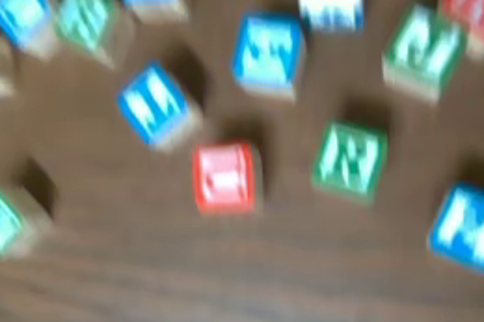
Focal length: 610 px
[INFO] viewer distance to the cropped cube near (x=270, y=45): 11.9 in
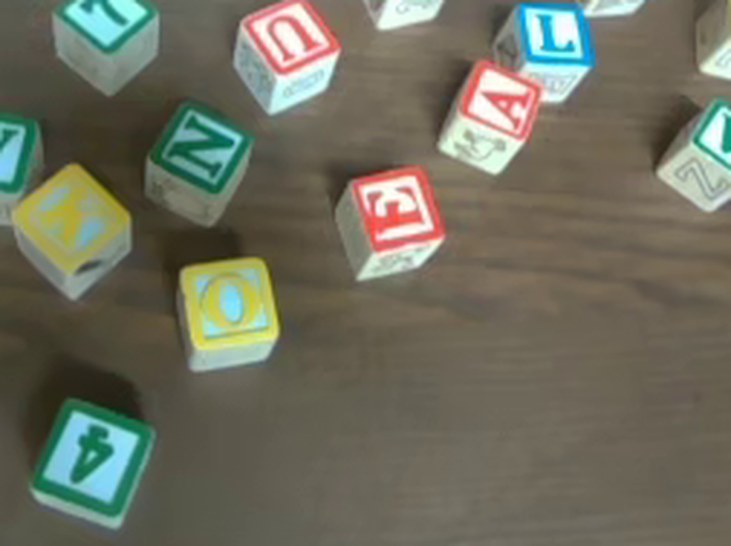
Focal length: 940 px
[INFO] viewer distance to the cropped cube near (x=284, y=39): 14.5 in
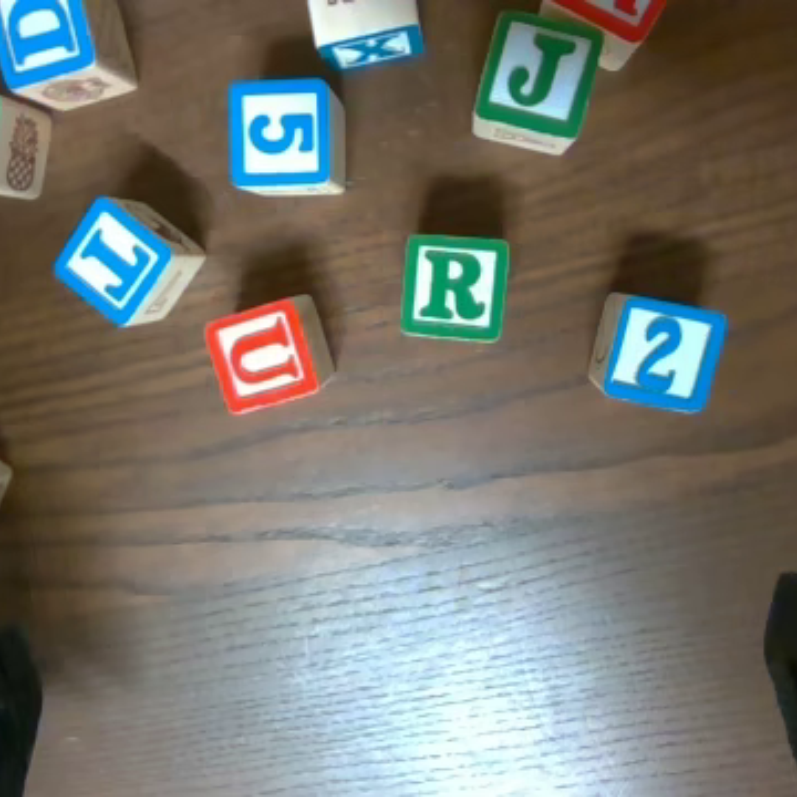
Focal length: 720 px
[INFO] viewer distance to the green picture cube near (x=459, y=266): 8.3 in
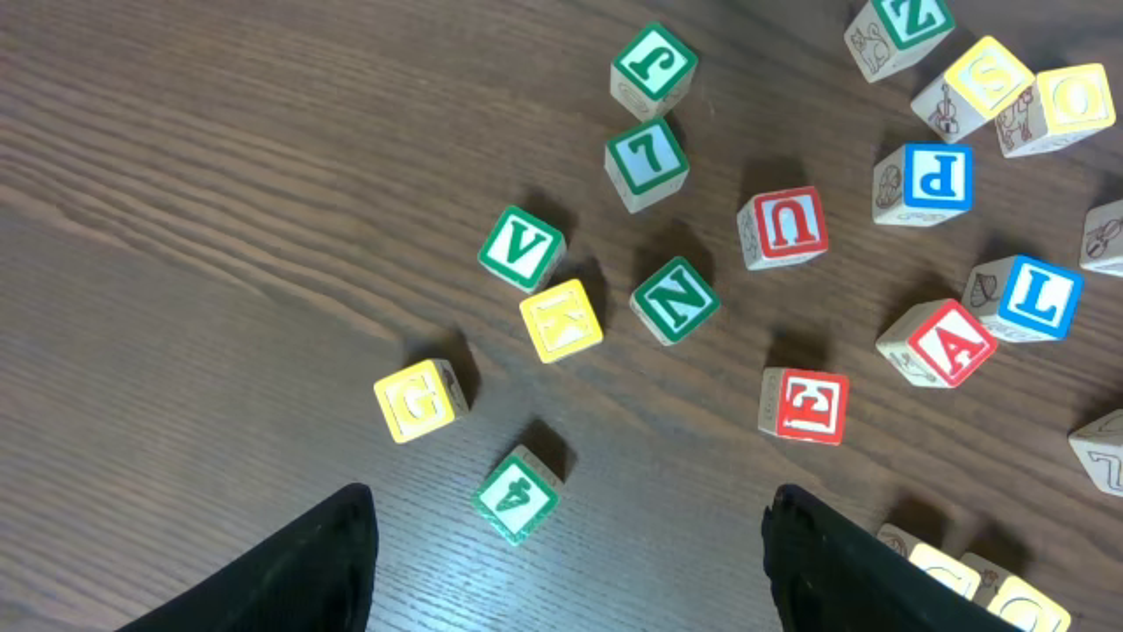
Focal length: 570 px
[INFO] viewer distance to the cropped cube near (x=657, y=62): 10.5 in
